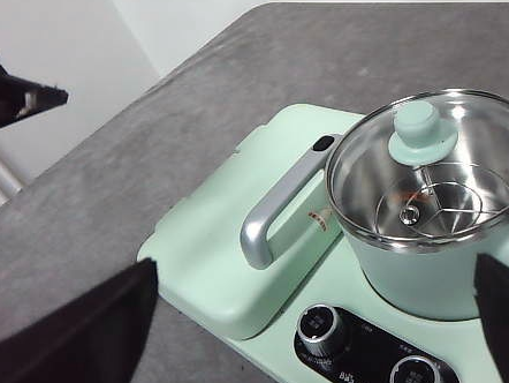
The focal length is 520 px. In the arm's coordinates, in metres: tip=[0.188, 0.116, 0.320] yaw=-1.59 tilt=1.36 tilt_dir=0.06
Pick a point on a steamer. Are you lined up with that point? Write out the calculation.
Steamer: at (435, 186)
Where the gripper would land, going straight down: below the picture
Gap right in the picture ≈ 0.032 m
Gap up in the picture ≈ 0.222 m
Picture right, in the arm's axes = (cos(yaw), sin(yaw)) = (cos(-1.59), sin(-1.59)) = (-0.019, -1.000)
Picture up, in the arm's axes = (-sin(yaw), cos(yaw)) = (1.000, -0.019)
Move = gap right × picture right + gap up × picture up = 0.032 × (-0.019, -1.000) + 0.222 × (1.000, -0.019) = (0.221, -0.036) m
Target = tip + move = (0.188, 0.116) + (0.221, -0.036) = (0.409, 0.080) m
Length of the move = √(0.221² + (-0.036)²) = 0.224 m
Lined up (within 0.02 m)? 0.224 ≥ 0.02, so no
